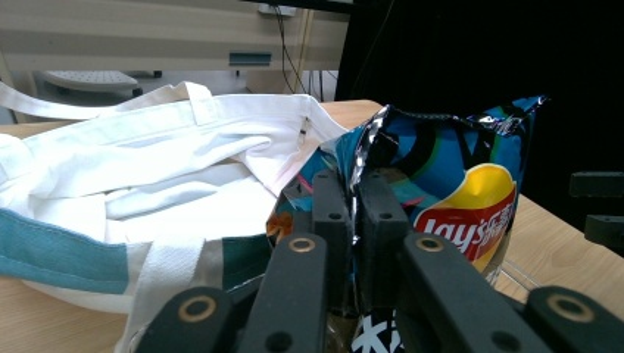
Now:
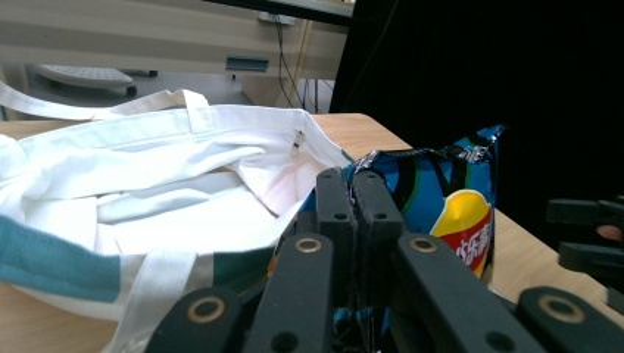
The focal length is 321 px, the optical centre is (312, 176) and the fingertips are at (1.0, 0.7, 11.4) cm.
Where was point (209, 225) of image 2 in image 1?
[219, 216]
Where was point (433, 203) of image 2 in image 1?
[451, 174]
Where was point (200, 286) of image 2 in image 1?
[210, 272]
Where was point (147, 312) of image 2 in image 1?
[156, 301]
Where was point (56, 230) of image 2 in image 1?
[62, 223]
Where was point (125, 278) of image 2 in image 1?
[133, 267]
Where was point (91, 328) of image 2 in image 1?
[105, 324]
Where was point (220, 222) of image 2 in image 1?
[229, 213]
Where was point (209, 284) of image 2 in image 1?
[219, 271]
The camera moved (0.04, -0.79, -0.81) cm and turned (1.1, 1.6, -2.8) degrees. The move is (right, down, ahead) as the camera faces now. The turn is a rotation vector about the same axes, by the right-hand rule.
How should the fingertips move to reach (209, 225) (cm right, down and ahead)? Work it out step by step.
Same point in image 1: (219, 216)
Lens distortion: small
Without the rotation = (219, 216) rotated by (-1.1, -1.6, 2.8) degrees = (207, 218)
Disparity in y = 218 - 225 = -7 px, too small to triangulate
Depth by eye ≈ 33.3 cm
Right of the camera = (x - centre x) × depth / focal length = (209 - 312) × 33.3 / 321 = -10.7 cm
Down from the camera = (y - centre y) × depth / focal length = (225 - 176) × 33.3 / 321 = 5.1 cm
From the fingertips = (right, down, depth) - fingertips = (-10.7, 5.1, 33.3) - (1.0, 0.7, 11.4) = (-11.7, 4.4, 21.9) cm
Between the fingers? no
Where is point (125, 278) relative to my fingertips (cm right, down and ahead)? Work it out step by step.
Same point in image 1: (133, 267)
Lens distortion: small, but the shift is too small to rely on once the turn is undone
Depth by eye ≈ 16.5 cm
Right of the camera = (x - centre x) × depth / focal length = (125 - 312) × 16.5 / 321 = -9.6 cm
Down from the camera = (y - centre y) × depth / focal length = (278 - 176) × 16.5 / 321 = 5.2 cm
From the fingertips = (right, down, depth) - fingertips = (-9.6, 5.2, 16.5) - (1.0, 0.7, 11.4) = (-10.6, 4.5, 5.1) cm
Between the fingers? no
